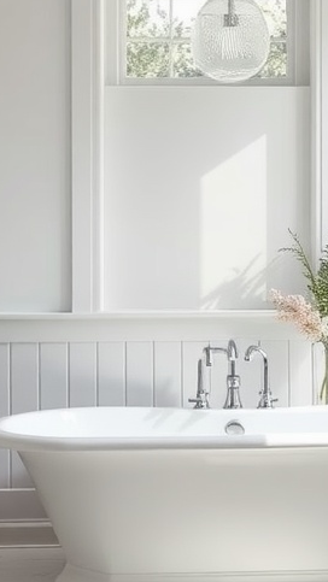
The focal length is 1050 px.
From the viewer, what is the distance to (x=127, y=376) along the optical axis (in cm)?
413

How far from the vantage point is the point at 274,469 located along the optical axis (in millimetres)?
3073

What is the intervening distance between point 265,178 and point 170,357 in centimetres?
81

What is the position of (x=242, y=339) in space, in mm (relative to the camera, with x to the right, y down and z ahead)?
(311, 190, 4117)

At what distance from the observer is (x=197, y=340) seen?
4.12 meters

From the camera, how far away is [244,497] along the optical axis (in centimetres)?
312

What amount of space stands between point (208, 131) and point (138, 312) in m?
0.77

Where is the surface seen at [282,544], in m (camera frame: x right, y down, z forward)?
(0.36, 0.78, 3.20)

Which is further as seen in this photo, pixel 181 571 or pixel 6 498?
pixel 6 498

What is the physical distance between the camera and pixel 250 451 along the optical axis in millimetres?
3027

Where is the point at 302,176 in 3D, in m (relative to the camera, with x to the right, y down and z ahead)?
(0.55, -0.46, 4.18)

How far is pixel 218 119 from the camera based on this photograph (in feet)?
13.7

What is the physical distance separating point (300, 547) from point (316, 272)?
126cm

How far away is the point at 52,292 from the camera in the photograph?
4.14m

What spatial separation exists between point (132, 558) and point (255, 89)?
194cm

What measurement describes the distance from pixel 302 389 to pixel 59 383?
950 millimetres

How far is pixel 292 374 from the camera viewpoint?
4.11 metres

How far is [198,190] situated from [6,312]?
89cm

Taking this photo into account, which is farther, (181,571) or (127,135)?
(127,135)

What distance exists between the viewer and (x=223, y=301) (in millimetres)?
4181
